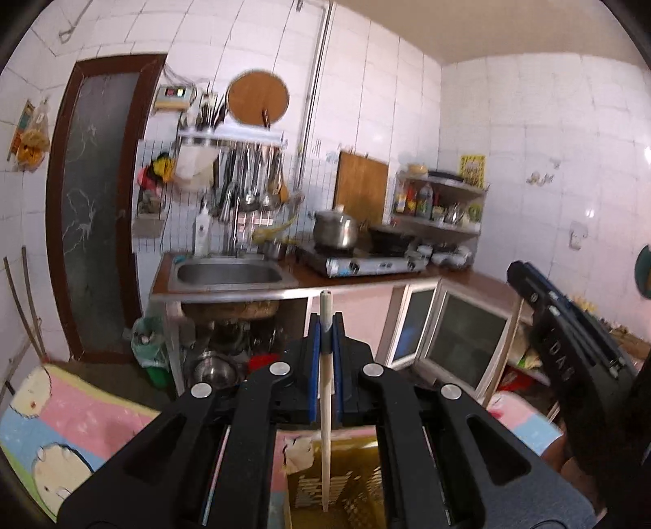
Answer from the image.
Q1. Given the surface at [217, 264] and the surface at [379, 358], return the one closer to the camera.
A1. the surface at [217, 264]

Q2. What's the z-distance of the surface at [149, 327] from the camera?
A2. 1.079 metres

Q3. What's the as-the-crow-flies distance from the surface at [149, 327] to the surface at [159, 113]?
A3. 1.147 metres

